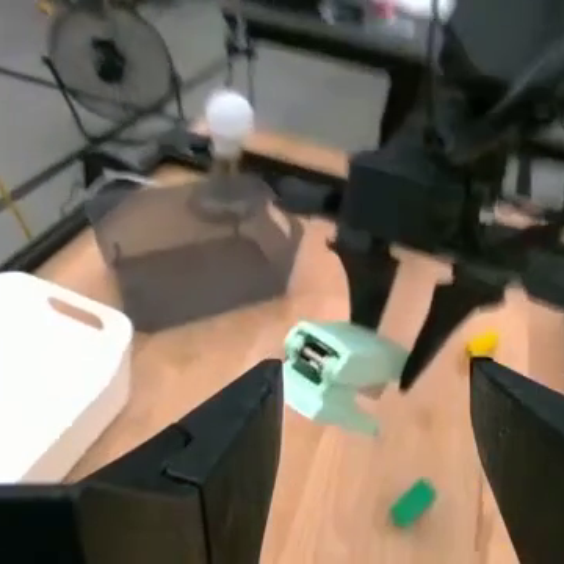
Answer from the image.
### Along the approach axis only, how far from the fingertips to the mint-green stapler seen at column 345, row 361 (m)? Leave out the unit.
0.096

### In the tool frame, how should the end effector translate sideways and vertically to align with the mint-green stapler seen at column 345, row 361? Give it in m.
0.003 left, then 0.048 down

